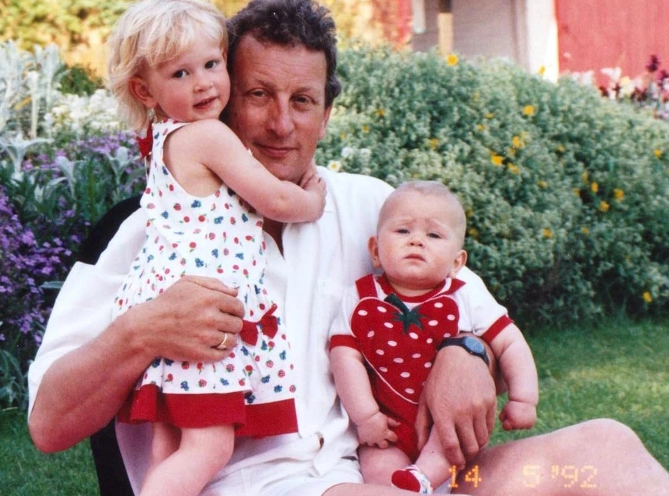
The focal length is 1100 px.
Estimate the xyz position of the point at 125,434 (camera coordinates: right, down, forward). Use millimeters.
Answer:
(-474, 424, 2503)

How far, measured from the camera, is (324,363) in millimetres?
2532

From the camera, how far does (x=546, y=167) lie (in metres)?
6.55

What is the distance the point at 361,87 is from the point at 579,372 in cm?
201

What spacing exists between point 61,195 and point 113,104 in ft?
6.60

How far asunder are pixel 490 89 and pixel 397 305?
14.0 feet

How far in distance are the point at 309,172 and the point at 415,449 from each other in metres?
0.70

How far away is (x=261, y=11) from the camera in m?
2.63

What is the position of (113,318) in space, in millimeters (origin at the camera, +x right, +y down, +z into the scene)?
(-492, 156, 2457)

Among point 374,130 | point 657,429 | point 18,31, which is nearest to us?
point 657,429

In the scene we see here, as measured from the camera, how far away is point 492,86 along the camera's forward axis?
6587 mm

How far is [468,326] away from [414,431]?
281 millimetres

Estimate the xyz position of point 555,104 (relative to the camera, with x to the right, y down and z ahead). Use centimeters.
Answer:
(139, -90, 697)

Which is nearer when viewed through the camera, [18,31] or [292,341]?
[292,341]

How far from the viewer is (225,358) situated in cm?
232

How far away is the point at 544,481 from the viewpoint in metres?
2.36

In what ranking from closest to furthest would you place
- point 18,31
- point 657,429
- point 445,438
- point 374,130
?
point 445,438, point 657,429, point 374,130, point 18,31

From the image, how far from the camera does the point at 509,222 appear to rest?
6248mm

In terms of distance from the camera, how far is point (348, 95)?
20.8ft

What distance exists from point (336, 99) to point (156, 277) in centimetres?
412

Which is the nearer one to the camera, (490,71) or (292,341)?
(292,341)

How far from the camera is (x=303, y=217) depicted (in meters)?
2.52
